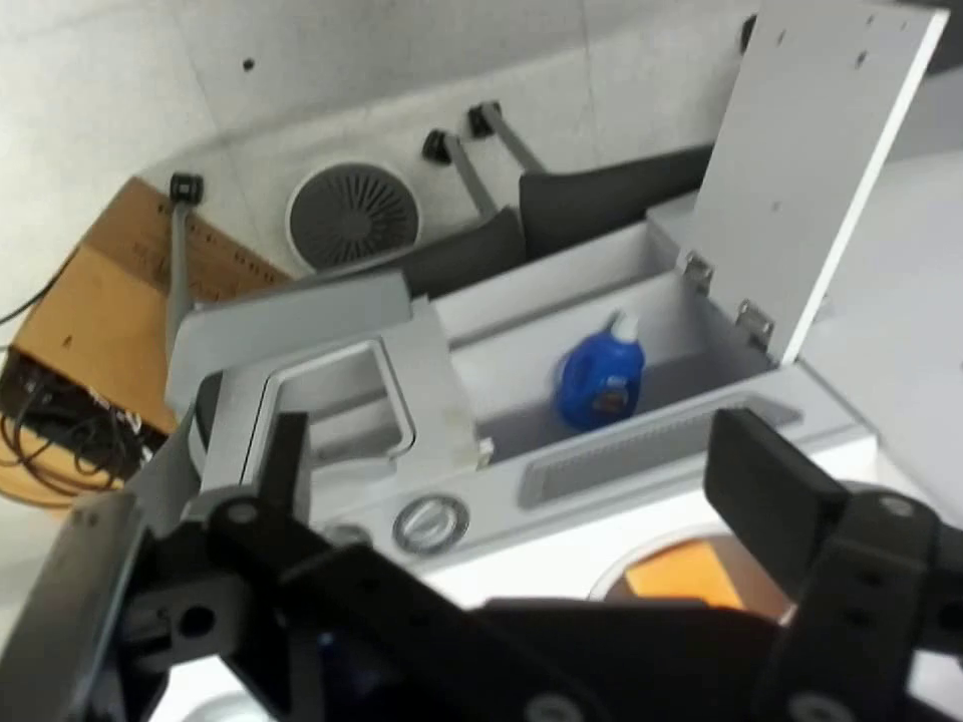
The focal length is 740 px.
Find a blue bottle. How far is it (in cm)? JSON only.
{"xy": [597, 394], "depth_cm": 70.4}
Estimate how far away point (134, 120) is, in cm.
119.7
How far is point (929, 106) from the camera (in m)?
0.60
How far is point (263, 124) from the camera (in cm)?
121.6
